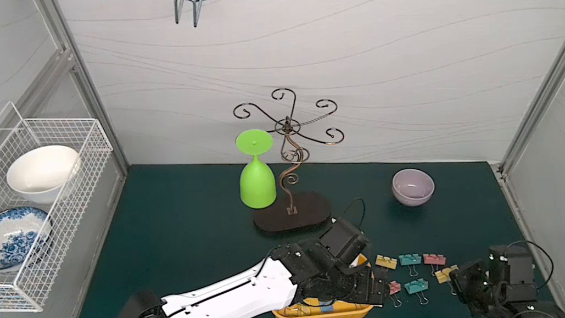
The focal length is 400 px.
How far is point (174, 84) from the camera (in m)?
1.040
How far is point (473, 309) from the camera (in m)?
0.779
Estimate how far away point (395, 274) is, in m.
1.010
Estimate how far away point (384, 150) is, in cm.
123.1
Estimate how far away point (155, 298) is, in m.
0.474
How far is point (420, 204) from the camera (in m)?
1.114
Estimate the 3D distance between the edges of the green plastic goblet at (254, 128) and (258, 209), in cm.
19.2
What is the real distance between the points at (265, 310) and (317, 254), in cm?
12.6
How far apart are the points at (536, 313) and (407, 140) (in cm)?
70.6
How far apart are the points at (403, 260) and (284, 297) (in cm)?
54.1
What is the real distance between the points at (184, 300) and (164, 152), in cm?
82.5
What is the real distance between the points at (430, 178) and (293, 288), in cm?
71.3
